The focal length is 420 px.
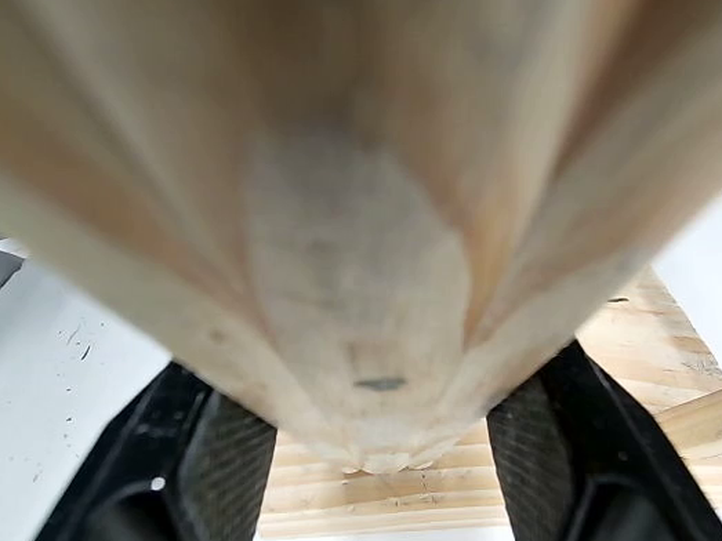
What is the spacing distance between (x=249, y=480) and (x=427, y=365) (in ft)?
0.12

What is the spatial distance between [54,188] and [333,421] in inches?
2.02

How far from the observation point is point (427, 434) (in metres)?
0.08

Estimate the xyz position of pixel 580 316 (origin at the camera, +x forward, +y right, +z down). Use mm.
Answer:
(60, 32, 7)

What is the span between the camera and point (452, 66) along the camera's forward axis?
0.122ft

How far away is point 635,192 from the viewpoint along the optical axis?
46mm

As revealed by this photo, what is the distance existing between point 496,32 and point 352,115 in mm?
14

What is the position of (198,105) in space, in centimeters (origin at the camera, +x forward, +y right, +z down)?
(4.0, -1.5, -1.6)

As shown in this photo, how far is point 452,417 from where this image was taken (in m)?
0.07

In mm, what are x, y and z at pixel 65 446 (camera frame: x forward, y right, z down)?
(203, -140, 84)

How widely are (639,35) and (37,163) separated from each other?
0.192ft

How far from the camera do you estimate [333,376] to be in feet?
0.20

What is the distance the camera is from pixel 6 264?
0.27 metres

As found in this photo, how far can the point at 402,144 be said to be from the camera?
0.04 m

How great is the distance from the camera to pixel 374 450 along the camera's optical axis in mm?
83

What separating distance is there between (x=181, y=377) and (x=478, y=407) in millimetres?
49

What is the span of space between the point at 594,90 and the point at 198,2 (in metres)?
0.04

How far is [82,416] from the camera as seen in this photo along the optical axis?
213mm
